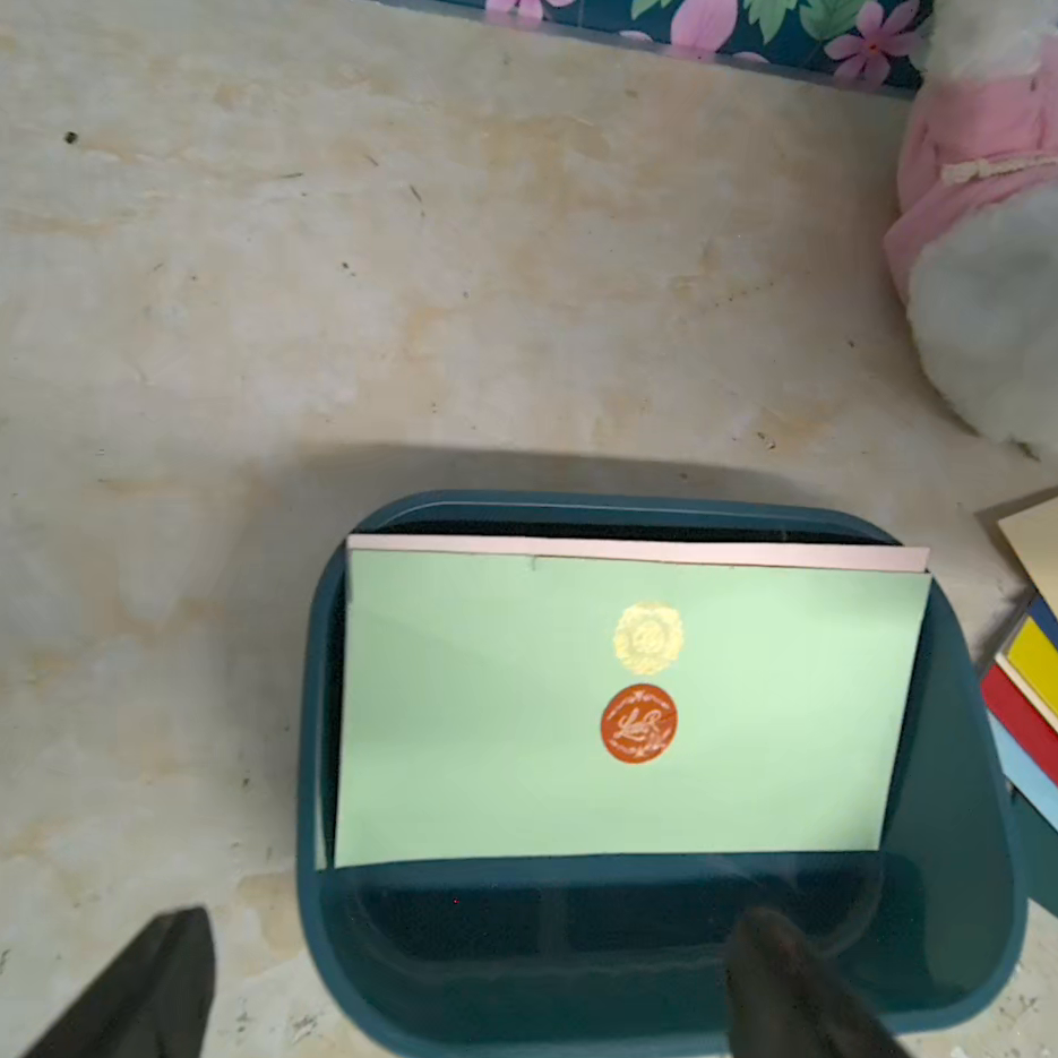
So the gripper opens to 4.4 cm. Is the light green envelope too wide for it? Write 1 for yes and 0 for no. 1
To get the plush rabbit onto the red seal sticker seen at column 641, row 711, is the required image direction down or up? Down.
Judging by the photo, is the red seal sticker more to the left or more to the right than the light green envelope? Right.
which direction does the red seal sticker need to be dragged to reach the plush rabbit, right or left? Right.
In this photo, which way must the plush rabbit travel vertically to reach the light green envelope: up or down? Down.
